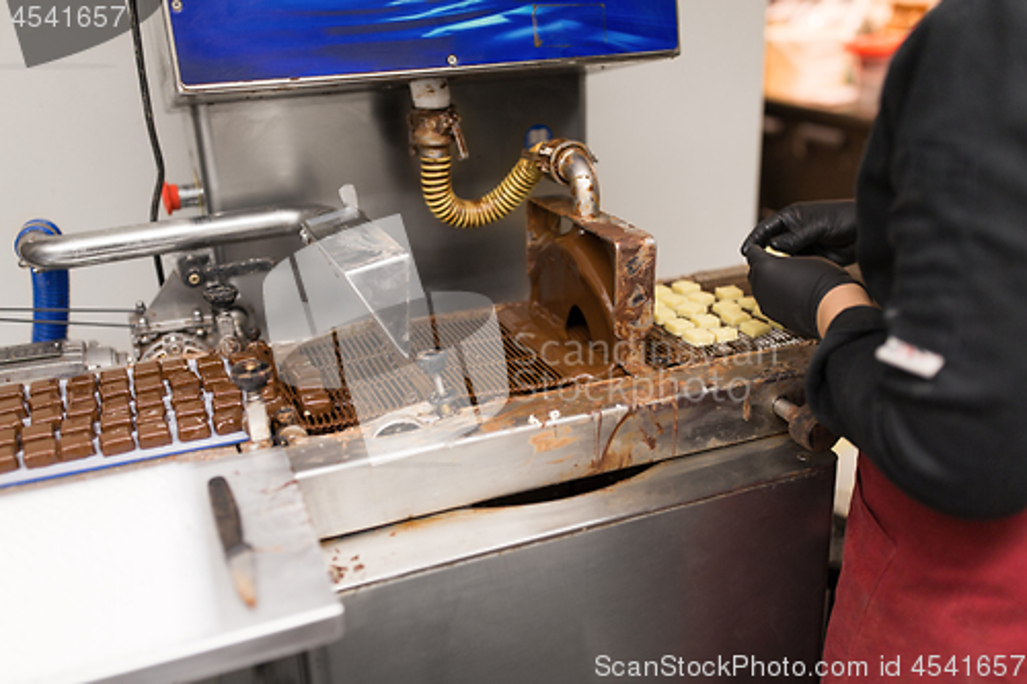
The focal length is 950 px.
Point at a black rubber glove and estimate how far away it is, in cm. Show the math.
Location: (810, 231)
Edges: (750, 233), (855, 229)
Size in pixels = sqrt((855 - 750)^2 + (233 - 229)^2) = 105 px
Physical size ≈ 13.5 cm
Distance = focal length * physical size / size in pixels = 950 * 13.5 / 105 = 122.1 cm
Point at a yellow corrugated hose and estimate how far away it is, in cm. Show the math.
Location: (475, 206)
Edges: (426, 196), (537, 183)
Size in pixels = sqrt((537 - 426)^2 + (196 - 183)^2) = 112 px
Physical size ≈ 16.2 cm
Distance = focal length * physical size / size in pixels = 950 * 16.2 / 112 = 137.4 cm
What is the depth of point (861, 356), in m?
0.927
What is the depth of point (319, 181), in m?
1.394
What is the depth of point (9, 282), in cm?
177.3
